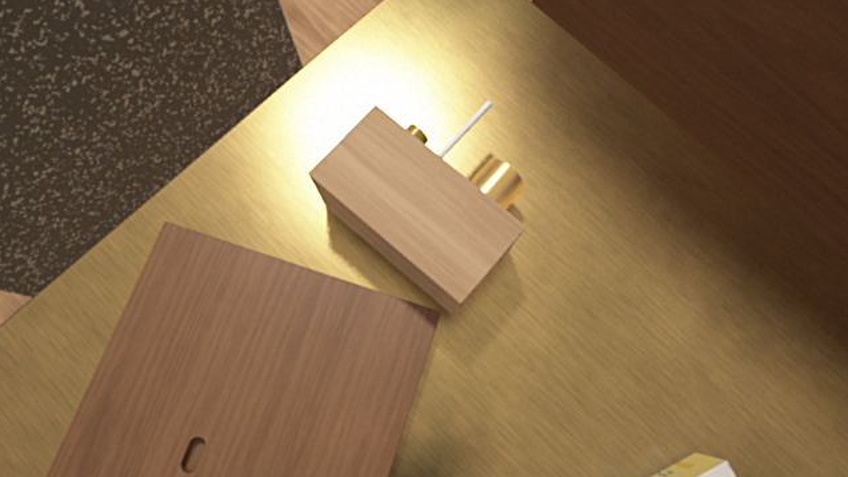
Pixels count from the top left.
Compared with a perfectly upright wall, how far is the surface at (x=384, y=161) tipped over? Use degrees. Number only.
90
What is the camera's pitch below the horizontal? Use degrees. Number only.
75
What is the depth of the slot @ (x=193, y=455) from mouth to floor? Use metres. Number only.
0.007
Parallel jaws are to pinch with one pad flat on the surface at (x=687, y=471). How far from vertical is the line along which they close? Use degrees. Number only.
90
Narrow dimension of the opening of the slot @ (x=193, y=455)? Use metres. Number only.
0.010
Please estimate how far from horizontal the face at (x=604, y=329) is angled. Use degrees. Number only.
0
